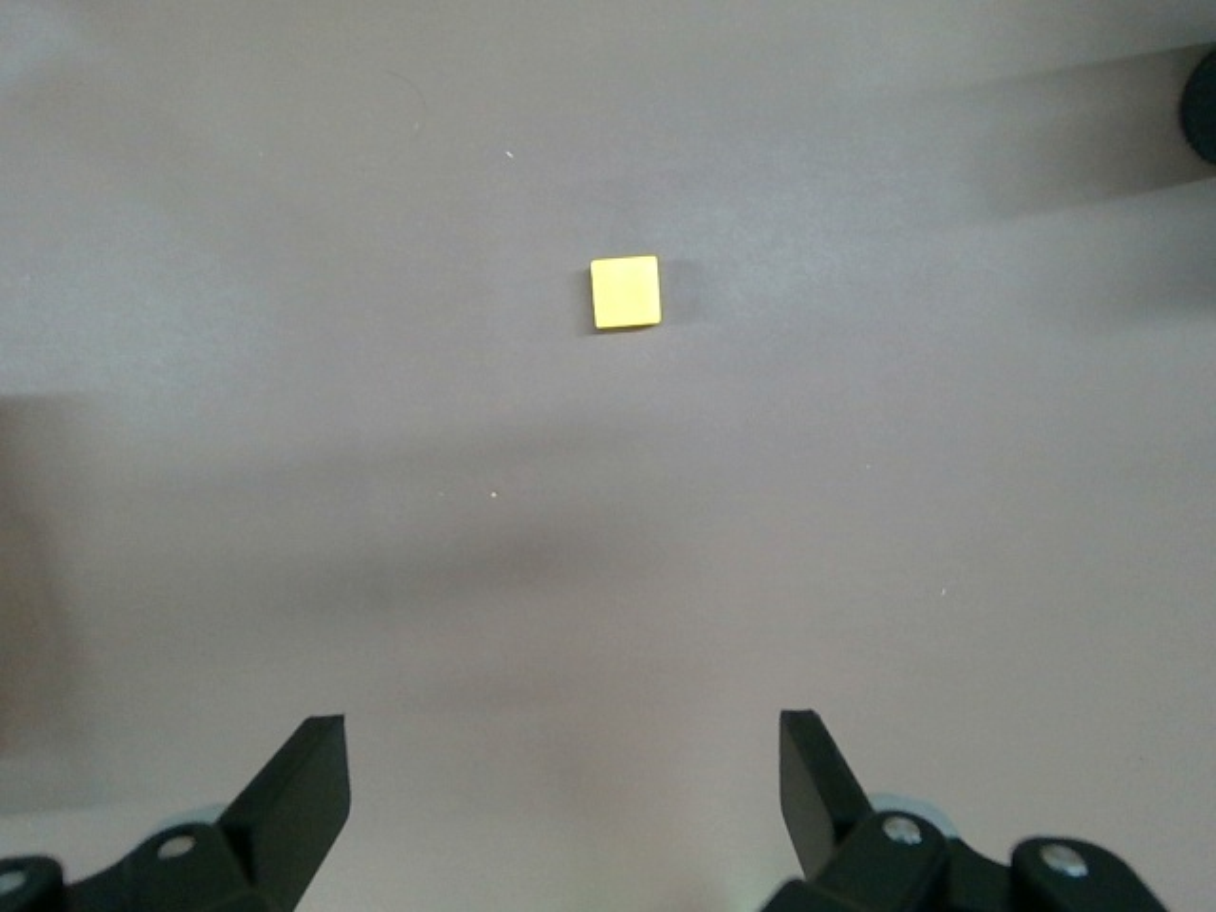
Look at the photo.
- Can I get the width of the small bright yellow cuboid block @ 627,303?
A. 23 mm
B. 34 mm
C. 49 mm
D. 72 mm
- C.
